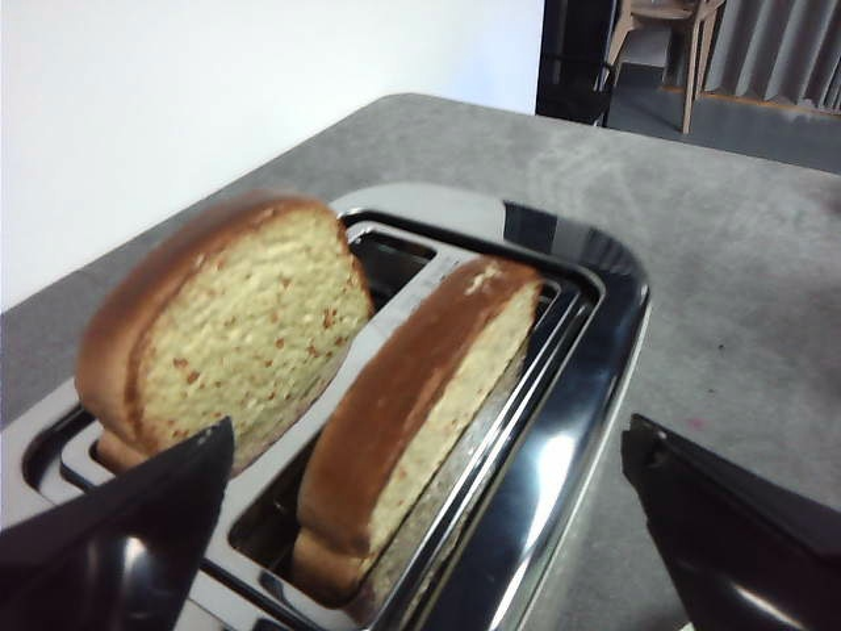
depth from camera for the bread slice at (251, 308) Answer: 189 millimetres
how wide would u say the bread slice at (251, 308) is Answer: 65 millimetres
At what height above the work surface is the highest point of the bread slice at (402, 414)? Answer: 228 millimetres
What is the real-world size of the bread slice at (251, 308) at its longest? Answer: 105 millimetres
